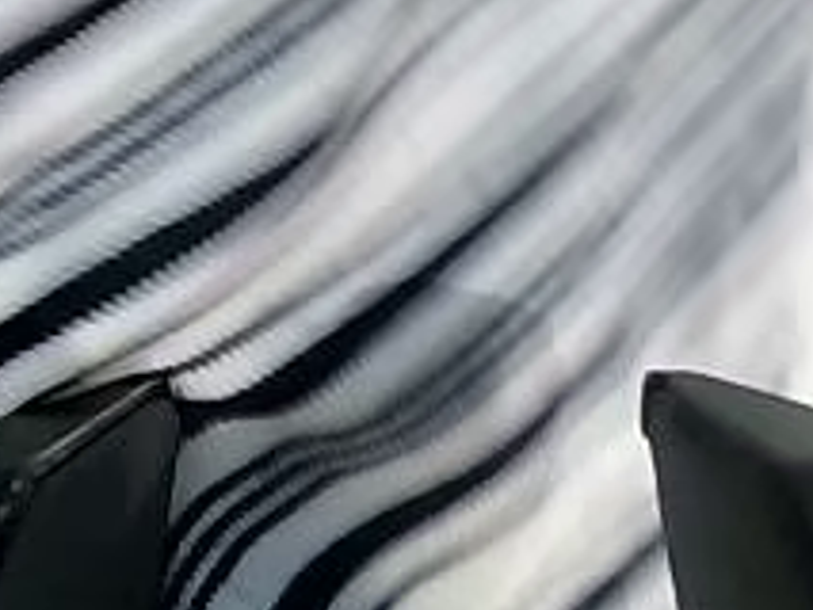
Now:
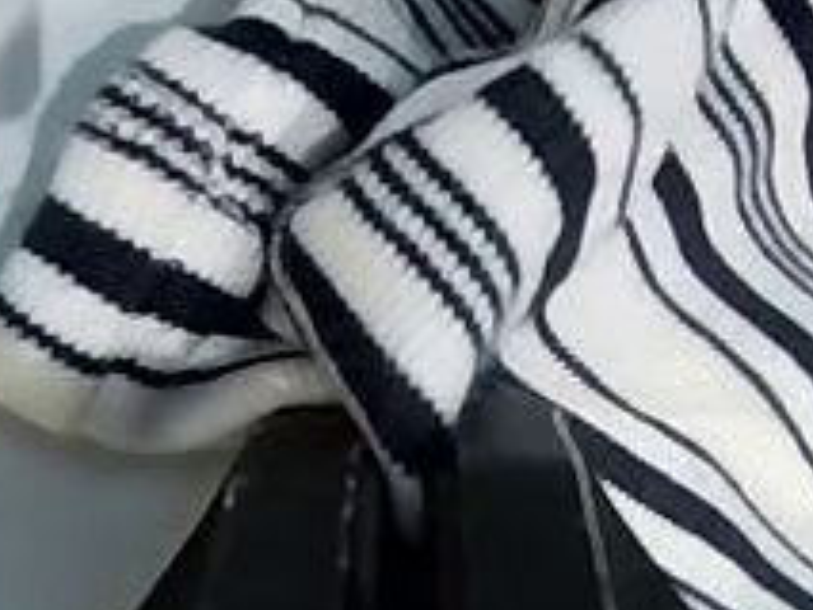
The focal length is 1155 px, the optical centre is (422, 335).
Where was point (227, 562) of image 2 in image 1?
on the gripper
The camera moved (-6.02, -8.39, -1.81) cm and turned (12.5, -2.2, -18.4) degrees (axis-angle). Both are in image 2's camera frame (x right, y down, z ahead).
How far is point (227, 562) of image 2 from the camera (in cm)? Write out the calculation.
In image 1: it moves with the camera, so can't triangulate
Estimated depth: about 6.8 cm
